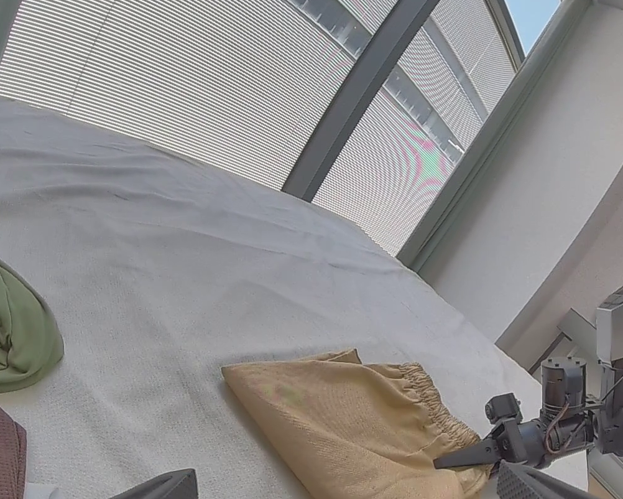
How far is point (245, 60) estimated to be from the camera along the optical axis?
3.929 ft

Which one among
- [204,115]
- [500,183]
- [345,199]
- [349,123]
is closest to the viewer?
[204,115]

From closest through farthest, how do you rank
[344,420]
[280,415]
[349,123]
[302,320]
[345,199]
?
[280,415] → [344,420] → [302,320] → [349,123] → [345,199]

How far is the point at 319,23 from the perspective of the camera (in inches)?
50.43

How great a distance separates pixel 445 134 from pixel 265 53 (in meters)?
1.214

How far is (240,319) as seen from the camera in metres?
0.383

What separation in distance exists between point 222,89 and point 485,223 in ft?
5.797

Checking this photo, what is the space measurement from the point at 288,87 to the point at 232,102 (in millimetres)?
264

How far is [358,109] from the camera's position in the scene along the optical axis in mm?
1476

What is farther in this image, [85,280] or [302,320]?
[302,320]

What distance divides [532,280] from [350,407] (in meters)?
1.988

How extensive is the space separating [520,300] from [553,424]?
183.9 cm

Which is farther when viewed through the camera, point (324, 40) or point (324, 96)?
point (324, 96)

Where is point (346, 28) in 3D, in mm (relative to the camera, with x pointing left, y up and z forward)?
(-140, 1024, 1363)

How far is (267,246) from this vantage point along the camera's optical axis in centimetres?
67.4

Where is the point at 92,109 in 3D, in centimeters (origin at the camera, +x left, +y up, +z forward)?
(72.9, 48.9, 95.4)

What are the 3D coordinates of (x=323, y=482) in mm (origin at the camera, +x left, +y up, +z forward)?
(-6, -169, 197)

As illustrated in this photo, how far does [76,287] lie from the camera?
11.09 inches

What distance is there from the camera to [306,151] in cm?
160.2

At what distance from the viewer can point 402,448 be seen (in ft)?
0.924

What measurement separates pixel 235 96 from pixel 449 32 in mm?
1217

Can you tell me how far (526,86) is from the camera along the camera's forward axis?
1817mm

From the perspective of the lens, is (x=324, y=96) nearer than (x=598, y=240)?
Yes
